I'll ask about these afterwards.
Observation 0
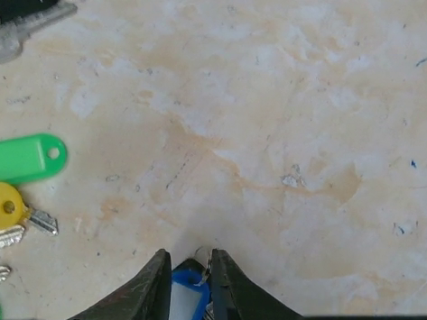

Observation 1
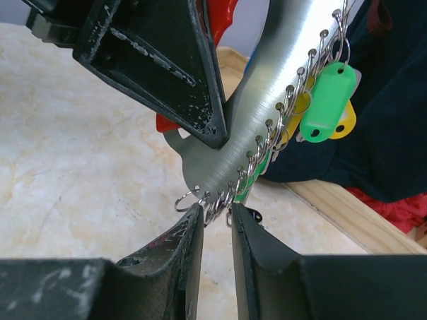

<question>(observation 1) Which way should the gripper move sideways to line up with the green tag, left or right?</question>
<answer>Right</answer>
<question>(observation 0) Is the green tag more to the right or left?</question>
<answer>Left</answer>
